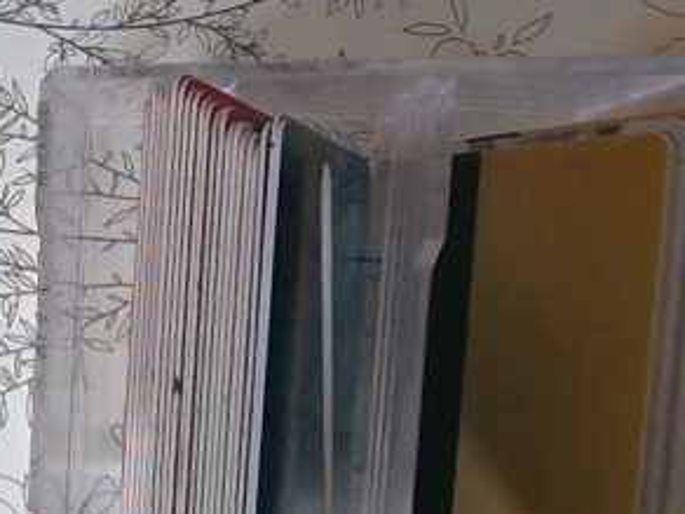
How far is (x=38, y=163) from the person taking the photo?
0.647 feet

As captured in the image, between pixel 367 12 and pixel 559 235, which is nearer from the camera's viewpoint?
pixel 559 235

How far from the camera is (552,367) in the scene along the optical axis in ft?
0.35

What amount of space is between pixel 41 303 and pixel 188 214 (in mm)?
95

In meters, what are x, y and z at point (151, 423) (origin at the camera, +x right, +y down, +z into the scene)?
(-0.025, 0.022, 0.118)

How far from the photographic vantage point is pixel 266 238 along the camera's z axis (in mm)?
110

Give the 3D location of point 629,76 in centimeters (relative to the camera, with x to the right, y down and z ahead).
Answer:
(5.3, -3.3, 17.1)

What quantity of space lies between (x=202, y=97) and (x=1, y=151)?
102 mm

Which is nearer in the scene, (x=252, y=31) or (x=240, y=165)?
(x=240, y=165)

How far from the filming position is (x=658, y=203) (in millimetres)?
100

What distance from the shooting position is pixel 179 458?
4.54 inches

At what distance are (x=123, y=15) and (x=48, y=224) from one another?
47 millimetres

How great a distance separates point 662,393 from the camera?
98 millimetres

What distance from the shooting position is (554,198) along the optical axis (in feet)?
0.37

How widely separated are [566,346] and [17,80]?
0.14 metres

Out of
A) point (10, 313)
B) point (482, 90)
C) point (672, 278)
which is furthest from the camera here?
point (10, 313)

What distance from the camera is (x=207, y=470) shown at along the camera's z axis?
0.11 meters
